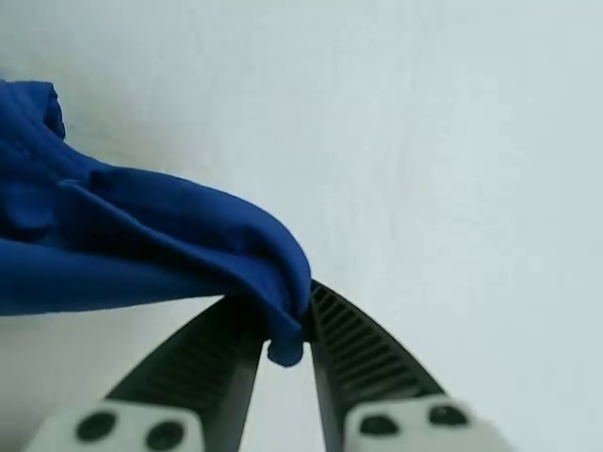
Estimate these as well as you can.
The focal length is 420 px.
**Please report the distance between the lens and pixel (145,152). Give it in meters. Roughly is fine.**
0.23 meters

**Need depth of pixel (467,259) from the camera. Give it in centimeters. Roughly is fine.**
26 centimeters

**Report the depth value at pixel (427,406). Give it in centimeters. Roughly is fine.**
8 centimeters

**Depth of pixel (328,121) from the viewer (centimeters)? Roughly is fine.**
25 centimeters

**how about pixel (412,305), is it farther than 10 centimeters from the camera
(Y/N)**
Y

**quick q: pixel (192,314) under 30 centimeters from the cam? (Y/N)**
Y

